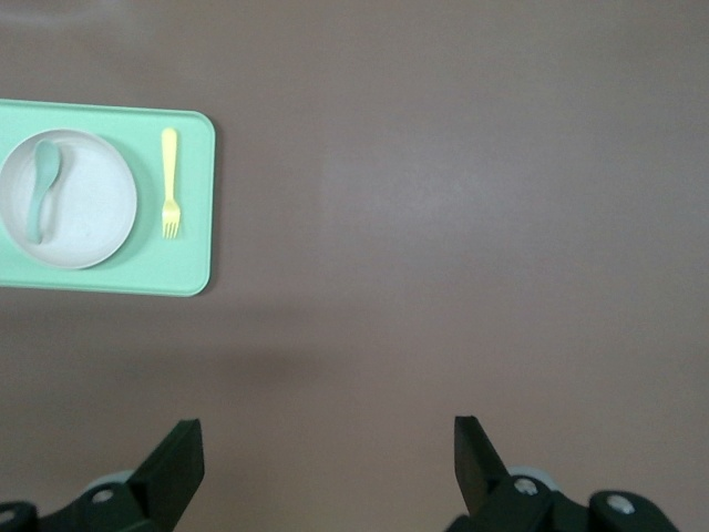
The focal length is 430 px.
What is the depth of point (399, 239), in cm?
63.3
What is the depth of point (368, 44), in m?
0.62
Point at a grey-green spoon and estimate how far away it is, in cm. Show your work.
Pixel: (42, 188)
Opposite edges: (38, 243), (49, 140)
Apparent span = sqrt((49 - 38)**2 + (243 - 140)**2) = 104 px
Physical span ~ 14.8 cm
Distance = focal length * physical span / apparent span = 430 * 14.8 / 104 = 61.2 cm
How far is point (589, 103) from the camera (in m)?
0.62
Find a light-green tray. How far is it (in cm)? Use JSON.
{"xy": [187, 267], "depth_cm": 63.0}
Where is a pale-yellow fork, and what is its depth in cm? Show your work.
Pixel: (170, 183)
Opposite edges: (170, 127), (171, 238)
Apparent span = sqrt((171 - 170)**2 + (238 - 127)**2) = 111 px
Physical span ~ 16.0 cm
Distance = focal length * physical span / apparent span = 430 * 16.0 / 111 = 62.0 cm
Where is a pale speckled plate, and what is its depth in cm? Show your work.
Pixel: (89, 211)
Opposite edges: (68, 129), (68, 268)
Apparent span = 268 - 129 = 139 px
Physical span ~ 19.9 cm
Distance = focal length * physical span / apparent span = 430 * 19.9 / 139 = 61.6 cm
